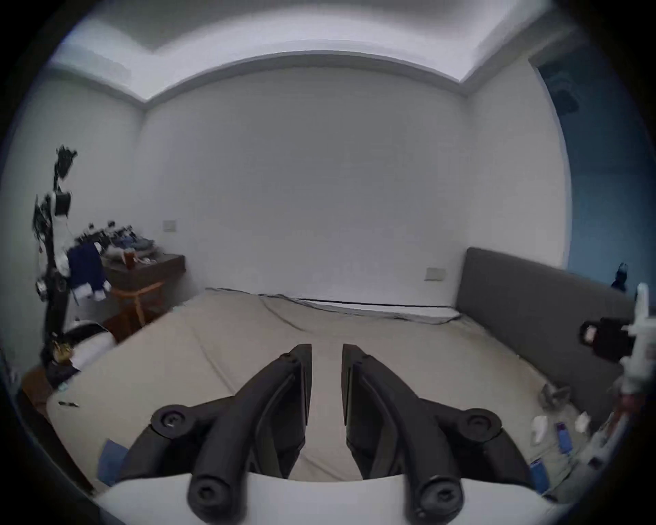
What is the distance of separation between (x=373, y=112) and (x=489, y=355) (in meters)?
1.70

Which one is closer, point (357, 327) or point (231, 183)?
point (357, 327)

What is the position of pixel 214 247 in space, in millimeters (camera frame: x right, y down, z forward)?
(-876, -121, 1334)

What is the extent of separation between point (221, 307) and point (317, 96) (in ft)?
5.38

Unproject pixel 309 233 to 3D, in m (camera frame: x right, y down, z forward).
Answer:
(-0.126, -0.199, 1.303)

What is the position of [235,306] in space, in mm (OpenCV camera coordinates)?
(-590, 277, 1132)

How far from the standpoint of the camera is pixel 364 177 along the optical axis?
47.97 inches

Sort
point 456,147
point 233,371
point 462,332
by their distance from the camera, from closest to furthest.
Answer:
point 233,371
point 462,332
point 456,147

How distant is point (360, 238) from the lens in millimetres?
1300

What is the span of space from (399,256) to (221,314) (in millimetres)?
1224

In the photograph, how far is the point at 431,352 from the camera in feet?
2.62

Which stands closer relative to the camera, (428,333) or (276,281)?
(428,333)

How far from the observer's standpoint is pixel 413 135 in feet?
3.71

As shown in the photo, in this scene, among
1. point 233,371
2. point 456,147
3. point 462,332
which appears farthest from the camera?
point 456,147

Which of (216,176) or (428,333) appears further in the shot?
(216,176)

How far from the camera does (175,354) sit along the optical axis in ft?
1.91

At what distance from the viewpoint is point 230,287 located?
1.39 meters

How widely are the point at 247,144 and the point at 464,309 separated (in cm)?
206.7

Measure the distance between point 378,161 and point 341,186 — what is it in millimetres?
326

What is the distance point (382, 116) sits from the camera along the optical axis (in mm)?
1116

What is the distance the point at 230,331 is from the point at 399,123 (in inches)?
67.47

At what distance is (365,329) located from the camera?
1028 millimetres

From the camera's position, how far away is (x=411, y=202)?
4.063 feet
